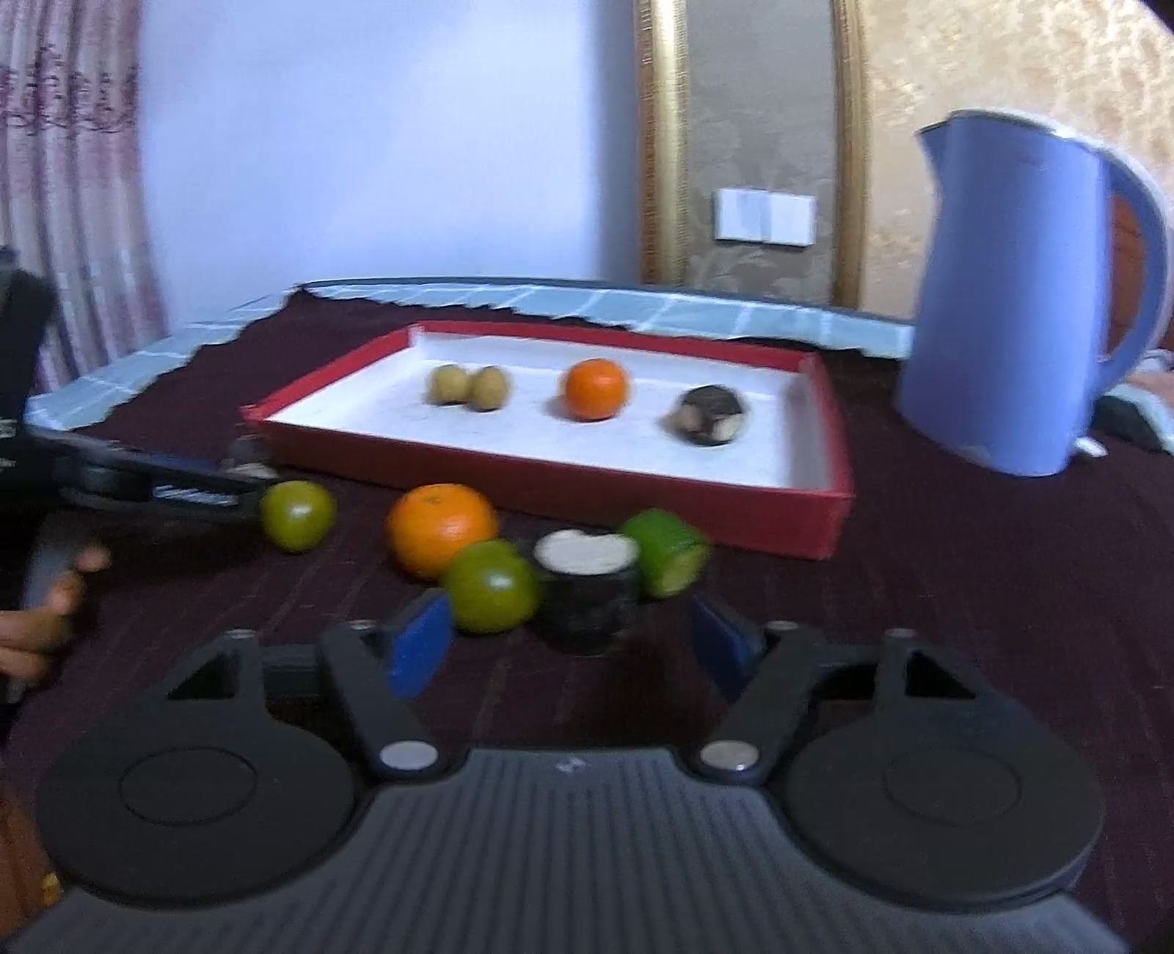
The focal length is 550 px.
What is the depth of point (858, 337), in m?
0.50
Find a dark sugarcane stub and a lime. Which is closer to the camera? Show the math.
Dark sugarcane stub: pixel (711, 415), depth ~ 29.1 cm
Lime: pixel (491, 584), depth ~ 18.2 cm
Comparison: 18.2 < 29.1
Closer: lime
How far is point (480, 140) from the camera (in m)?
0.92
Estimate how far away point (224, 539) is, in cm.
23.7
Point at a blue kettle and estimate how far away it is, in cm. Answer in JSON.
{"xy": [1004, 372], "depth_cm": 25.5}
